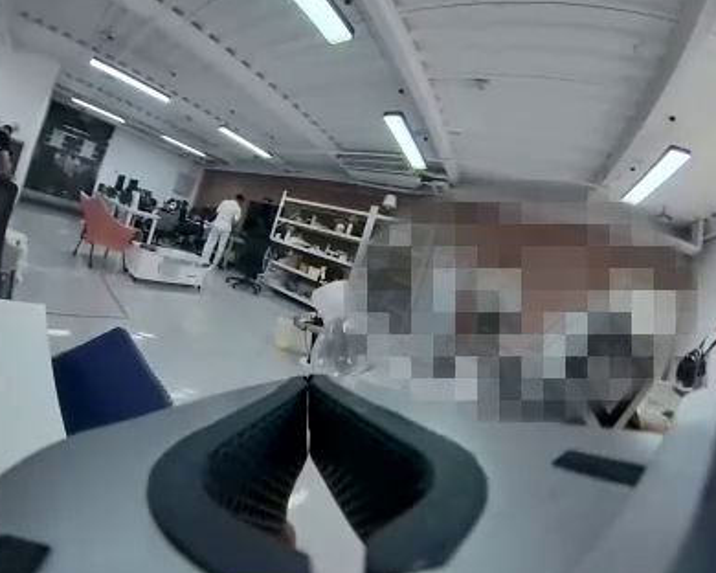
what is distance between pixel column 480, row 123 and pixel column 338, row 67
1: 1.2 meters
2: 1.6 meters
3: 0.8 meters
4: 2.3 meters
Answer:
2
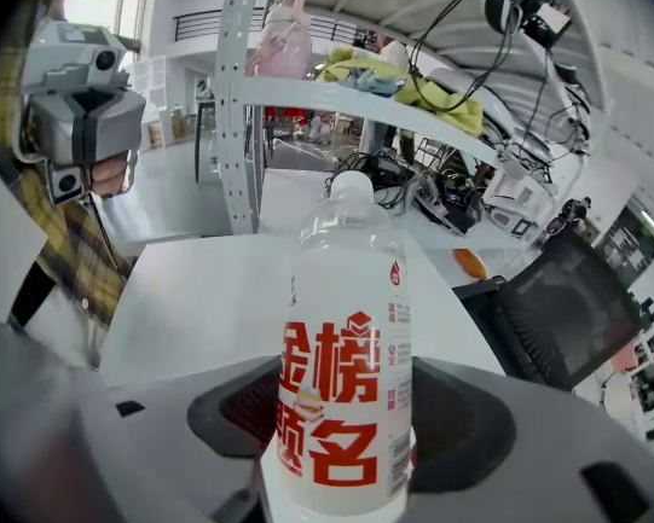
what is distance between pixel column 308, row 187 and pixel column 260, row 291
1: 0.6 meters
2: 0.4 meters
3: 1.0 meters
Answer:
1
